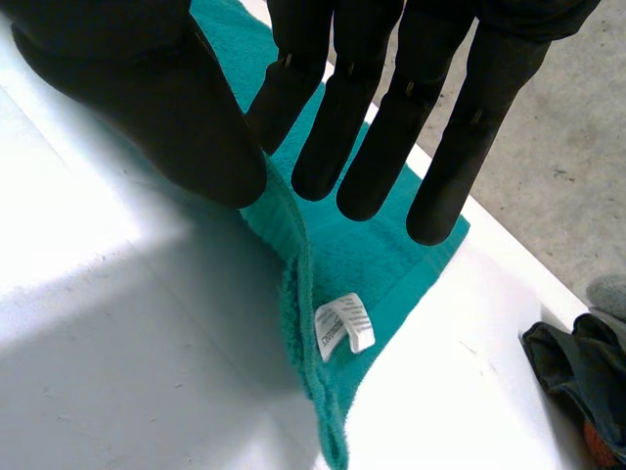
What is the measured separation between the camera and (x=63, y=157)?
0.167 m

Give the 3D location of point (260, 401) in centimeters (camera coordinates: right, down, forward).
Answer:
(-1.8, 6.4, 14.5)

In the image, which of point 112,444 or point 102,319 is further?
point 102,319

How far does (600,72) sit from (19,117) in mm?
618

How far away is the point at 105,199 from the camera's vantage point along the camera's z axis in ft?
0.543

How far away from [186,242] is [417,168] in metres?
0.422

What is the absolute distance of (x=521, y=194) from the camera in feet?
1.879

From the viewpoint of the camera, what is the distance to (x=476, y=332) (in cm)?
28.8

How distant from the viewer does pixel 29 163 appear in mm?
156

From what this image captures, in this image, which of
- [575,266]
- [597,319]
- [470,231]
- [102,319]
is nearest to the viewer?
[102,319]

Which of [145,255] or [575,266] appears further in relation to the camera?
[575,266]

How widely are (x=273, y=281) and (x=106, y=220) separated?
0.080 meters

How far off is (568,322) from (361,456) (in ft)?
1.314

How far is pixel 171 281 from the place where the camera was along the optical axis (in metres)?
0.157

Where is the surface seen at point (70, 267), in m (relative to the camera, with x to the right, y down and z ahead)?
(-0.086, 0.013, 0.137)

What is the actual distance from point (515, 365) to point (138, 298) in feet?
0.898

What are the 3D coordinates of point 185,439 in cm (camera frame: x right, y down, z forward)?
(-3.9, 6.6, 12.1)

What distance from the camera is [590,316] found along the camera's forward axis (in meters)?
0.348

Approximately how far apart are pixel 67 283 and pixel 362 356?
0.135 m

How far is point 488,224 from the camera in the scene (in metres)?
0.542

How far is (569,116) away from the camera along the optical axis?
1.703 ft

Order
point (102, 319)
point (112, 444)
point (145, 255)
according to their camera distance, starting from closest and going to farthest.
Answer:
point (112, 444) → point (102, 319) → point (145, 255)

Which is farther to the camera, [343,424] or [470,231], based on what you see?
[470,231]
